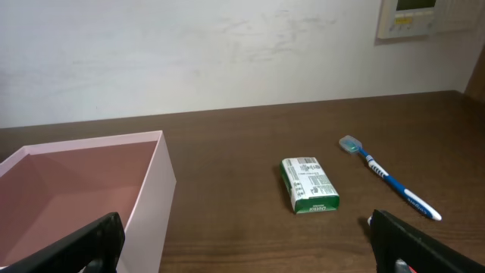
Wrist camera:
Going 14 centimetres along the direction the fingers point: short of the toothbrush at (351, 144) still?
Yes
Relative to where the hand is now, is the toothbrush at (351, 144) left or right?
Confirmed: right.
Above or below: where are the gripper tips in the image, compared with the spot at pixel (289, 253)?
The gripper tips appear above the spot at pixel (289, 253) in the image.
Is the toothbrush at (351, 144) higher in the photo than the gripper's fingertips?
Yes.
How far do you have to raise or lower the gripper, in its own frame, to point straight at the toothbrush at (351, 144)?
You'd move 11.7 centimetres down.
